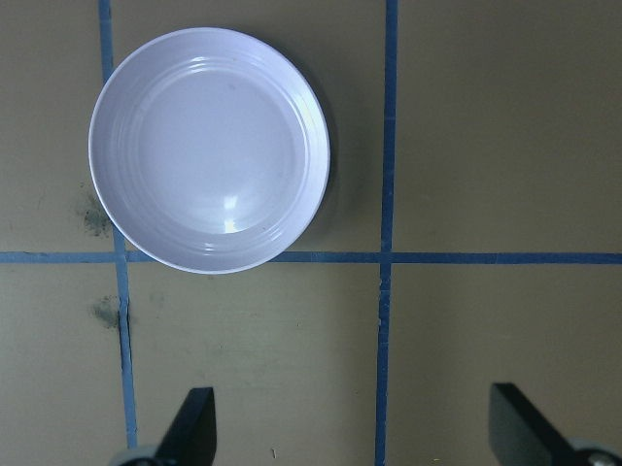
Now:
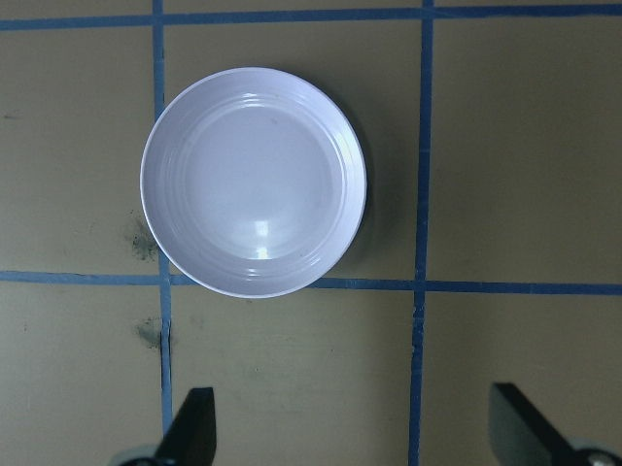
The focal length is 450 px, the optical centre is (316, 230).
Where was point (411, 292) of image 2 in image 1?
[377, 265]
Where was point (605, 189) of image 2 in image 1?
[571, 157]
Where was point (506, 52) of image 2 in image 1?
[474, 15]
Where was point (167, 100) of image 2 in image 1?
[116, 63]
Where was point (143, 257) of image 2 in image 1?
[96, 233]
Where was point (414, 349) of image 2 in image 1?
[380, 322]
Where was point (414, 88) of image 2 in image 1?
[379, 52]
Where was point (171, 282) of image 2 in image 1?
[127, 259]
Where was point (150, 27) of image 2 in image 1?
out of view
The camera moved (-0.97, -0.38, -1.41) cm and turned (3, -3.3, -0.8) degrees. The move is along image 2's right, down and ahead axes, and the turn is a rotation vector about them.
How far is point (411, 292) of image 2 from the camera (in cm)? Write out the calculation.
In image 1: (377, 265)
Lens distortion: small
Corrected for the turn = (377, 265) rotated by (-3, 3.3, 0.8) degrees = (403, 290)
Parallax in x = 403 - 411 = -8 px, too small to triangulate
Depth by eye ~ 41.4 cm
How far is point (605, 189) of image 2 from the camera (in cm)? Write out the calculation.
In image 1: (571, 157)
Lens distortion: small
Corrected for the turn = (571, 157) rotated by (-3, 3.3, 0.8) degrees = (605, 183)
Parallax in y = 183 - 189 = -6 px, too small to triangulate
Depth by eye ~ 39.1 cm
